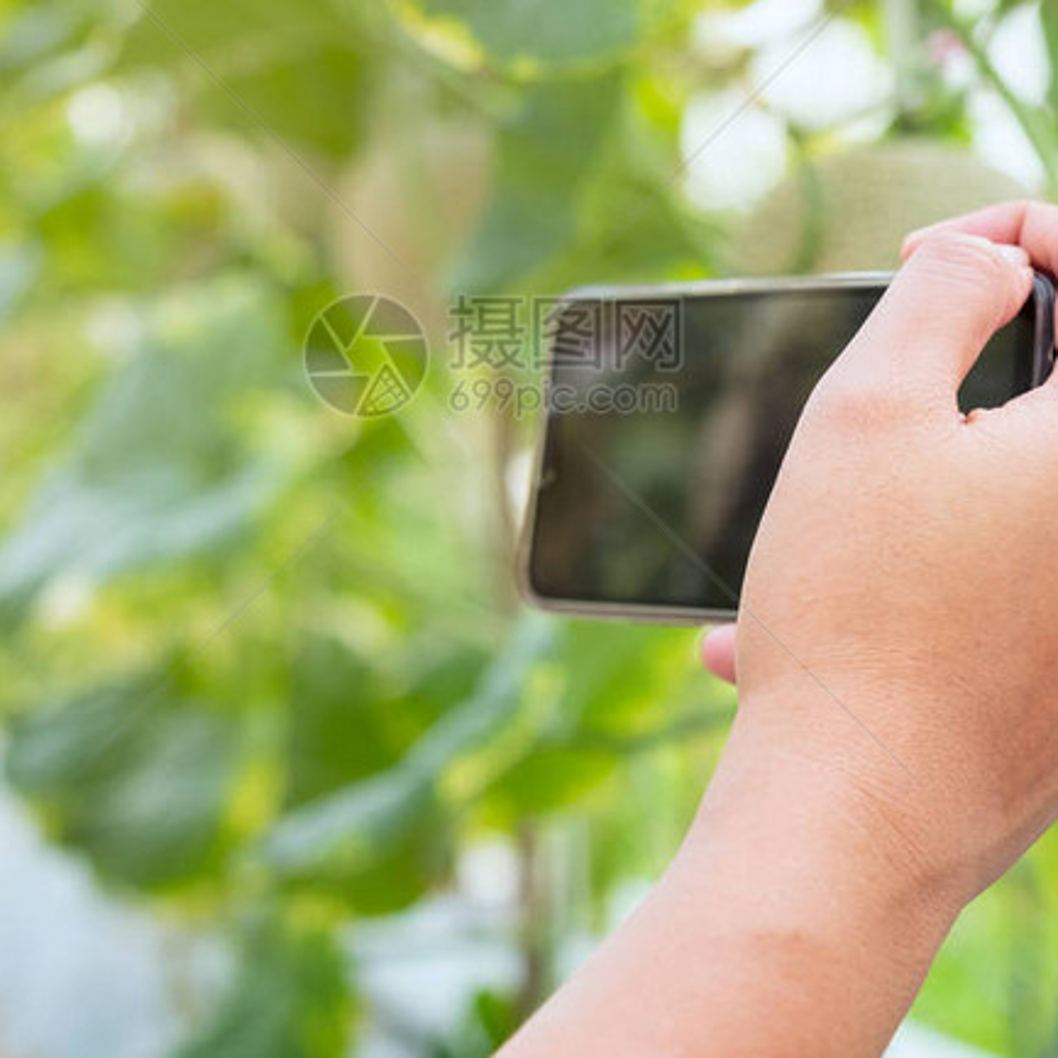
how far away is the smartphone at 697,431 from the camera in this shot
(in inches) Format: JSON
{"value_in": 24.8}
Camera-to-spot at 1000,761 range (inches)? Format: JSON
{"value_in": 19.5}
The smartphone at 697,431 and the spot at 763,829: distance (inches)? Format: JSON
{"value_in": 6.4}
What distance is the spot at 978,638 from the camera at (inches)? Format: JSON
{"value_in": 19.4}
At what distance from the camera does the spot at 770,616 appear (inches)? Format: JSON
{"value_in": 20.0}
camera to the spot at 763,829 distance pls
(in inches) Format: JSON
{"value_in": 19.2}
